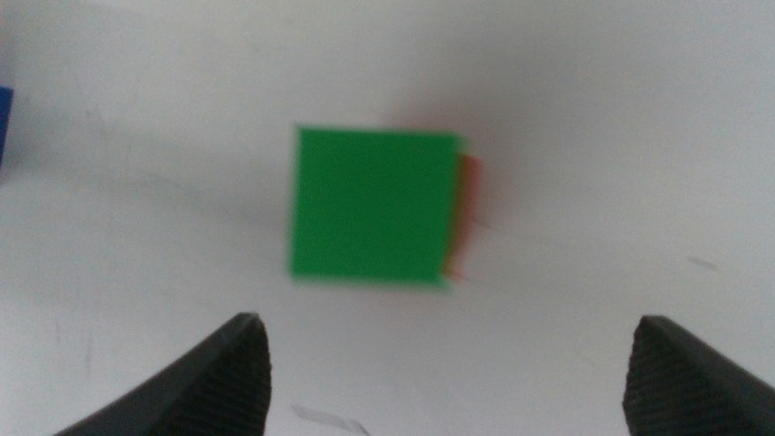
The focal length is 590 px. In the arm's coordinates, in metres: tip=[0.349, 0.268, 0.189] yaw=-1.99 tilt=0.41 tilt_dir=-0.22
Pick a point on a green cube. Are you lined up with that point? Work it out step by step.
Green cube: pixel (375, 175)
Spot straight below the gripper: (459, 290)
Offset right in the picture ≈ -0.021 m
Offset up in the picture ≈ 0.043 m
Picture right, in the arm's axes = (cos(yaw), sin(yaw)) = (cos(-1.99), sin(-1.99)) = (-0.407, -0.913)
Picture up, in the arm's axes = (-sin(yaw), cos(yaw)) = (0.913, -0.407)
Move = offset right × picture right + offset up × picture up = -0.021 × (-0.407, -0.913) + 0.043 × (0.913, -0.407) = (0.048, 0.002) m
Goal = tip + move = (0.349, 0.268) + (0.048, 0.002) = (0.397, 0.270) m
Distance to move = √(0.048² + 0.002²) = 0.048 m
Lined up (within 0.02 m)? 0.048 ≥ 0.02, so no
